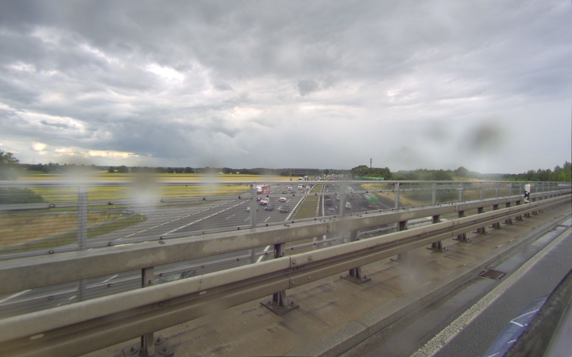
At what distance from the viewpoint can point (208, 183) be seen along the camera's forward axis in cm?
366

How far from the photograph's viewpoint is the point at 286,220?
56233 millimetres

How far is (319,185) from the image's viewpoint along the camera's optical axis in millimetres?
4951

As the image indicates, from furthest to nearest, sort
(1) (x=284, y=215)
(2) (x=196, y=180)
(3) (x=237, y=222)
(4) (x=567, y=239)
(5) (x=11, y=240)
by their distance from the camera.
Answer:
(1) (x=284, y=215) > (3) (x=237, y=222) > (5) (x=11, y=240) > (4) (x=567, y=239) > (2) (x=196, y=180)

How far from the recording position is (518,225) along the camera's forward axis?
845 cm

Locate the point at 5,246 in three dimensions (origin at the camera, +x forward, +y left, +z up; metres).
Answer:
(34.08, 31.89, -7.90)

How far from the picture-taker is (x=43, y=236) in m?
37.6

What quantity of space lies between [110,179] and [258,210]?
1.85 metres

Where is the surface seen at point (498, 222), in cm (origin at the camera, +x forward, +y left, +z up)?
(832, -608, -130)

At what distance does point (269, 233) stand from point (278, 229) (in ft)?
9.31

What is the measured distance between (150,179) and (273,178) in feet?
5.76

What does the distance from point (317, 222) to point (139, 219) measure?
100 feet

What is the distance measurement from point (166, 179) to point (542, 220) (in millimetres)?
12050

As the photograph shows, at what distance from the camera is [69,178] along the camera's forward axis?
2.68 metres

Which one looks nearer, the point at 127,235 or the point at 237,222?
the point at 127,235

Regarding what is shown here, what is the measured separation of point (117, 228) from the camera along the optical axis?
141ft

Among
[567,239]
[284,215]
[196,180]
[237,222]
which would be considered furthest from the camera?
[284,215]

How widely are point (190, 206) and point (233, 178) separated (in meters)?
0.68

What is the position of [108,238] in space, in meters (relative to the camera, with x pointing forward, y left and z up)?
(36.66, 21.47, -7.59)

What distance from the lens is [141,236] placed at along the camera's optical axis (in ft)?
125

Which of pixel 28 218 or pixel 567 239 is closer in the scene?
pixel 567 239

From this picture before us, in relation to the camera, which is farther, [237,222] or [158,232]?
[237,222]

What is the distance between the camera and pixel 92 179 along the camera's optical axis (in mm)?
2854
